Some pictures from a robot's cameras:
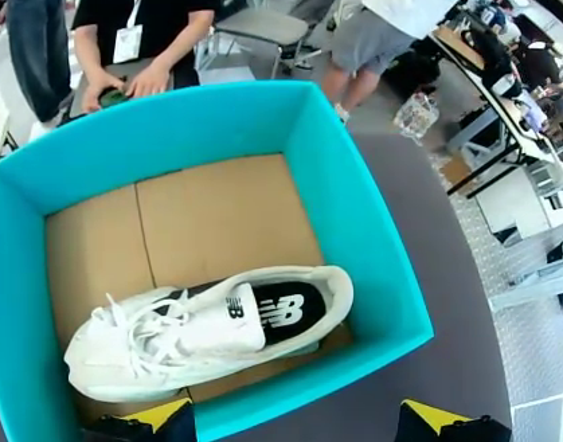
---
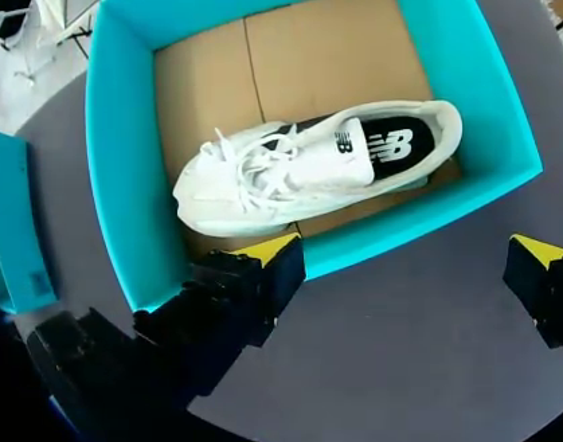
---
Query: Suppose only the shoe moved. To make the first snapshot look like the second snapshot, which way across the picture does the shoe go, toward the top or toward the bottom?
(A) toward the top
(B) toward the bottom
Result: A
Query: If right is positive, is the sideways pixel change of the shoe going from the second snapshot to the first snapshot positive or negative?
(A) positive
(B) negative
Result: B
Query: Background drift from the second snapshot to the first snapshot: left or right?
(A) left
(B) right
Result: A
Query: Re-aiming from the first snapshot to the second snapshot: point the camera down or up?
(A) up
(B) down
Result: B
